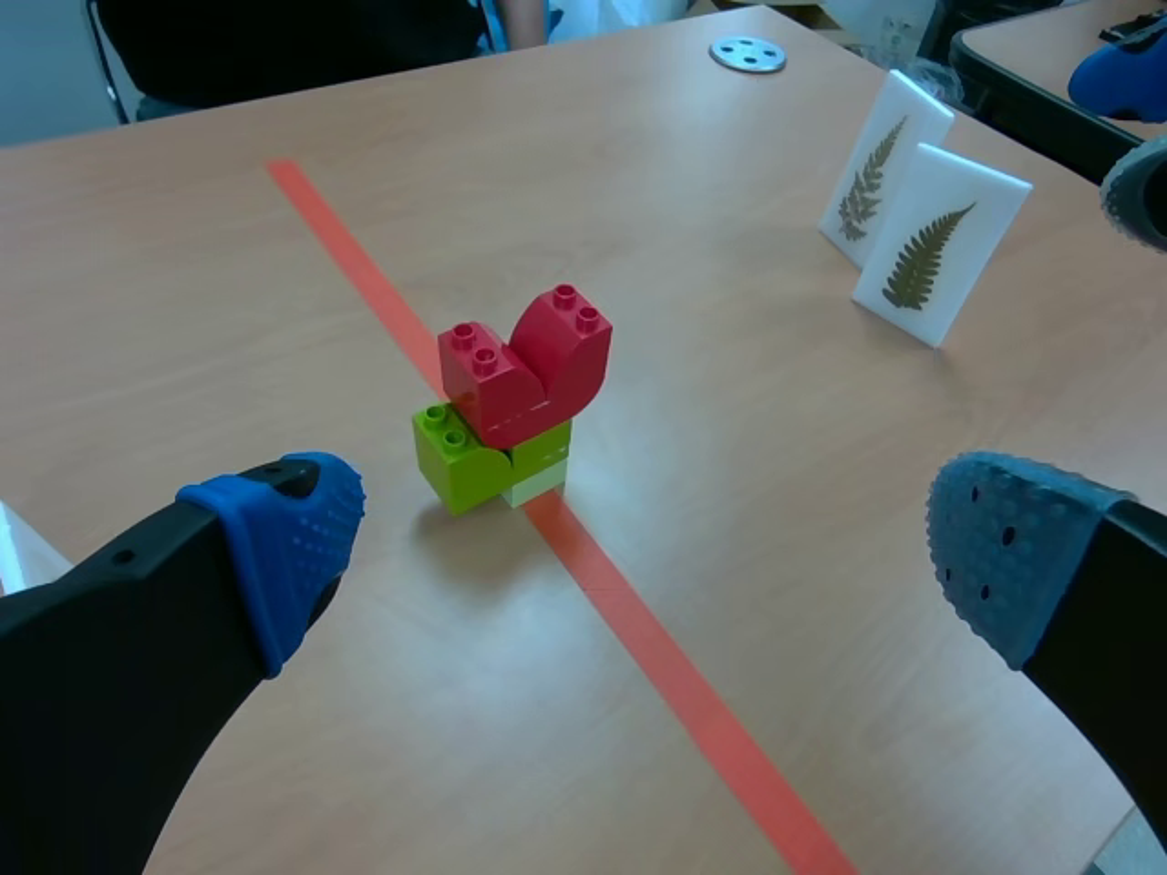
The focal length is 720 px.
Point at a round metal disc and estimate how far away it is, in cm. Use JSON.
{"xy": [739, 53], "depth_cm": 64.2}
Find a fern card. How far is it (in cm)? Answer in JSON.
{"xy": [905, 117], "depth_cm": 42.0}
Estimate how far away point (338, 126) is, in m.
0.509
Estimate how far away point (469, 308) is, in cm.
41.2
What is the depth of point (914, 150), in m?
0.421
